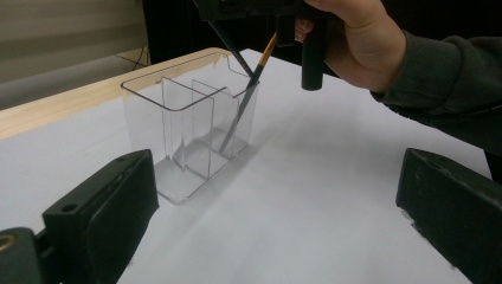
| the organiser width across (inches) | 5.0 |
